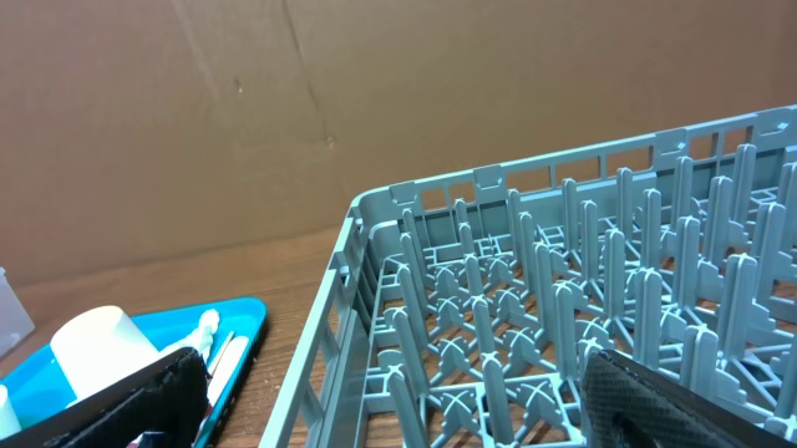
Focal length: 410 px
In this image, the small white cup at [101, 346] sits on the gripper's left.
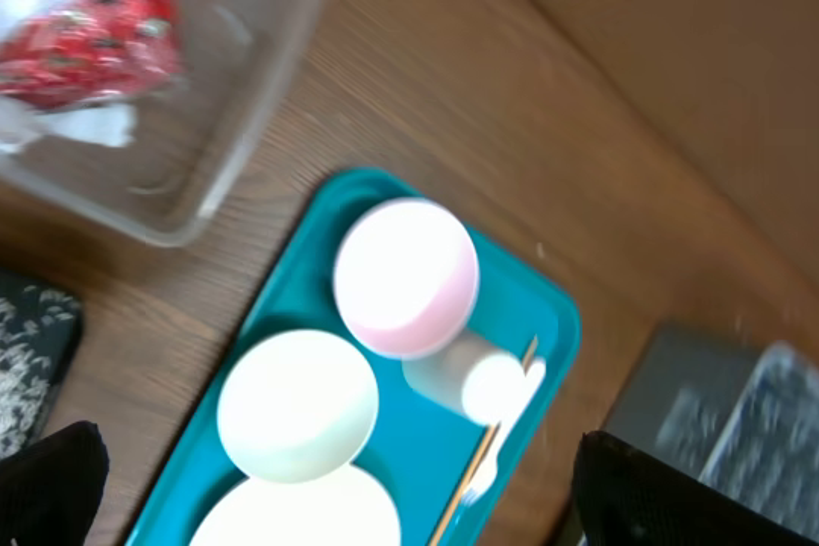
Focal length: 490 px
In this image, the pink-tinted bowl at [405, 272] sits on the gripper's right.
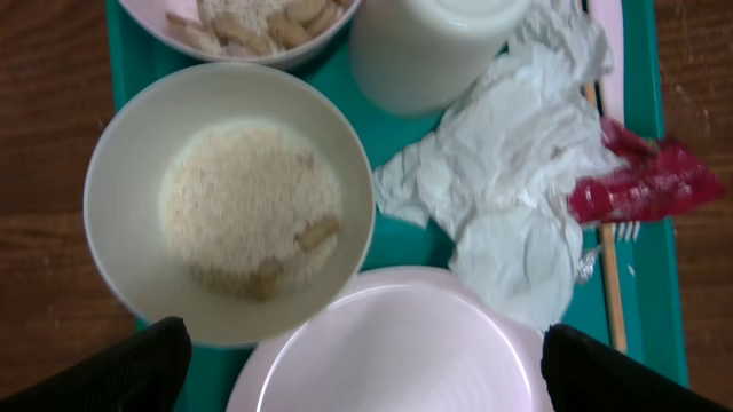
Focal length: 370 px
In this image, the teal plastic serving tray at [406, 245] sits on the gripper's right.
